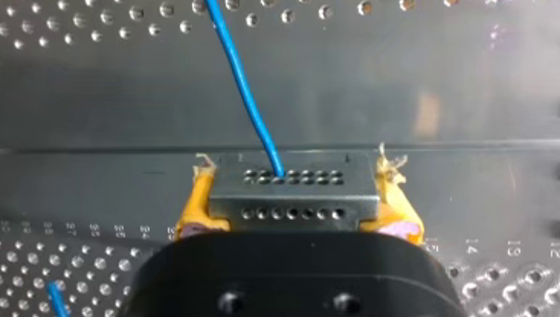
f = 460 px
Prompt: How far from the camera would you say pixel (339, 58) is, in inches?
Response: About 9.2 in.

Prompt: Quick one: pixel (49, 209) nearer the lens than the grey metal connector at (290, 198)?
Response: Nope.

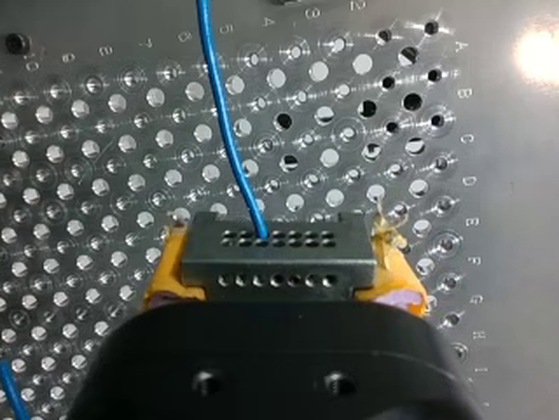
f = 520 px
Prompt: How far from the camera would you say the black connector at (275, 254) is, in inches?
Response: About 4.6 in.

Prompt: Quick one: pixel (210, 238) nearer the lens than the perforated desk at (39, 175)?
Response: Yep.

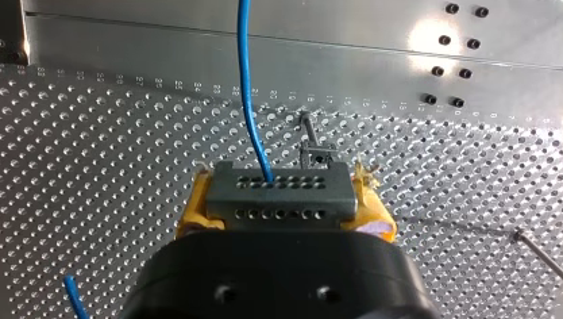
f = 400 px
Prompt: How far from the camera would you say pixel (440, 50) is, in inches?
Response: About 16.3 in.

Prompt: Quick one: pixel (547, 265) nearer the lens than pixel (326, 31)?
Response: Nope.

